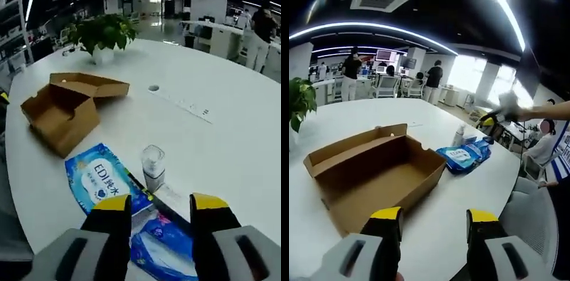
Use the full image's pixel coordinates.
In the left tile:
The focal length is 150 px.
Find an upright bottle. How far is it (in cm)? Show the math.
Position in the image: (153, 165)
Endpoints: (142, 169), (164, 168)
Apparent size = √((164 − 142)² + (169 − 168)²) = 22 px
Physical size ≈ 3.2 cm
Depth = focal length × physical size ÷ apparent size = 150 × 3.2 ÷ 22 = 21.8 cm
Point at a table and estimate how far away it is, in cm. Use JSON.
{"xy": [252, 146], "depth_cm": 34.6}
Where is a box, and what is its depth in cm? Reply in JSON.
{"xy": [65, 114], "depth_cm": 44.1}
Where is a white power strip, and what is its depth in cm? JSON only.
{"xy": [182, 104], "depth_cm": 46.5}
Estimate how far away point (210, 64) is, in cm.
71.8
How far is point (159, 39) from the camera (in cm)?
406.8
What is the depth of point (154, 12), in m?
4.829
